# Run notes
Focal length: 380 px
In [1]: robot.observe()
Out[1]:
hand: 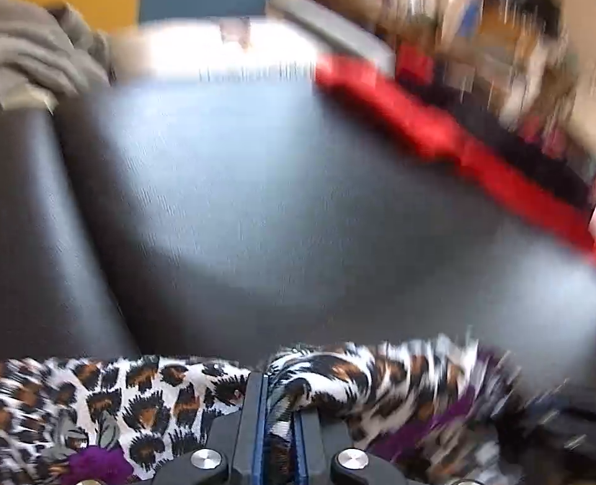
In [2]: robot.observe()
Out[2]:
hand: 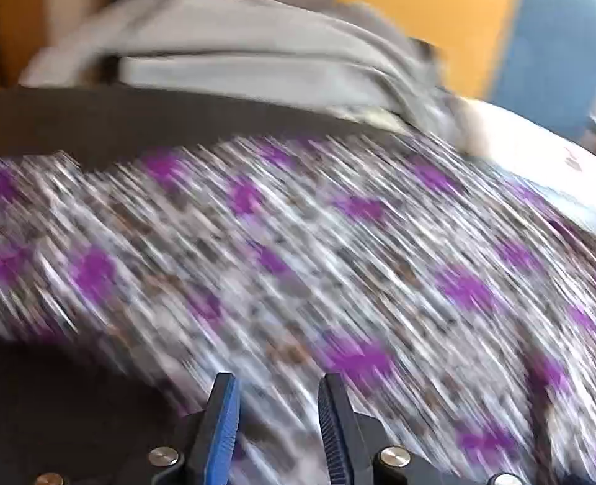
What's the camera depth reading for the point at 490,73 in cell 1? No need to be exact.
Approximately 1.54 m.

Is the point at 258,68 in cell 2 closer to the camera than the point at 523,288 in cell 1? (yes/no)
No.

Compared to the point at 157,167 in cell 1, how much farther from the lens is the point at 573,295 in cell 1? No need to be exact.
Approximately 0.08 m.

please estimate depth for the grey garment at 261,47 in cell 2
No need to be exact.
Approximately 0.56 m.

